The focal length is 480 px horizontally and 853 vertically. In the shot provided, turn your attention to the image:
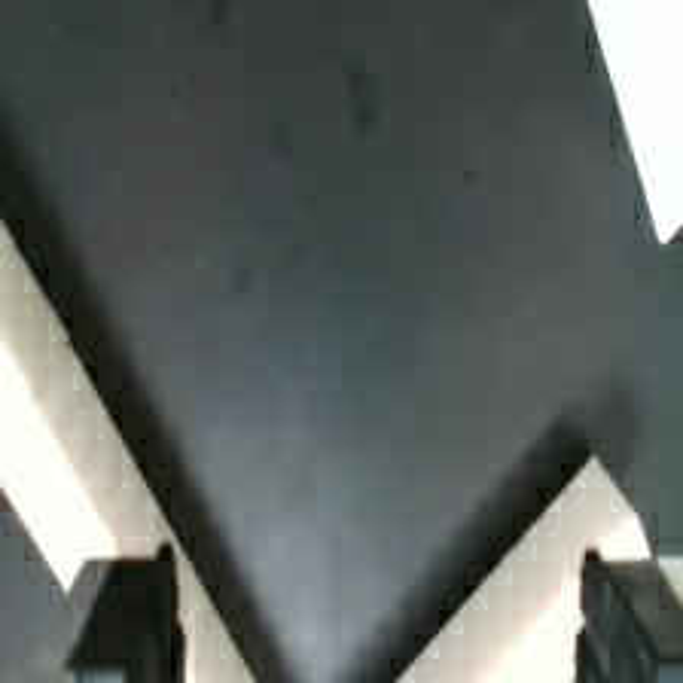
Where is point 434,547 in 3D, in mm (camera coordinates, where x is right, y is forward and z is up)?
(38, 209, -51)

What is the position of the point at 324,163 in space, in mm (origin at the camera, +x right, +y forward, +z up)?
(-8, 180, 36)

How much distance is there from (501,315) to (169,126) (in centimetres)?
13.3

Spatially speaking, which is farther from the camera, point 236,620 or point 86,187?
point 236,620

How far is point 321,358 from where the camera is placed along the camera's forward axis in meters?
0.19

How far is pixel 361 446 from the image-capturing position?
0.20 metres

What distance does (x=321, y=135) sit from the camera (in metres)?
0.18

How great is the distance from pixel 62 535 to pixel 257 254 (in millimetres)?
89

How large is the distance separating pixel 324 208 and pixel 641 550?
0.14 m

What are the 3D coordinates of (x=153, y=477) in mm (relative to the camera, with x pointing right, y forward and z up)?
(-78, 197, -32)

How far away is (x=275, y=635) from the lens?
0.21m

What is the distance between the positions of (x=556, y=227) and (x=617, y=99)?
0.03 metres

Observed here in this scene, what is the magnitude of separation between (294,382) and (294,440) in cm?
1.4

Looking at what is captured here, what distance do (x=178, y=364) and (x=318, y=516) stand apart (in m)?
0.07

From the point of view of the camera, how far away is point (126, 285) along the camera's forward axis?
18.3cm

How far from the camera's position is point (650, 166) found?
0.18 meters

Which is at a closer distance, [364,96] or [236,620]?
[364,96]

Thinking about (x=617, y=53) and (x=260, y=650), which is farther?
(x=260, y=650)

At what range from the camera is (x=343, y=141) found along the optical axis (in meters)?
0.18

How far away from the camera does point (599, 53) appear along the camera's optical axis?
0.18 meters

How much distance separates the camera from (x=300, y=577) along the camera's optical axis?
208mm
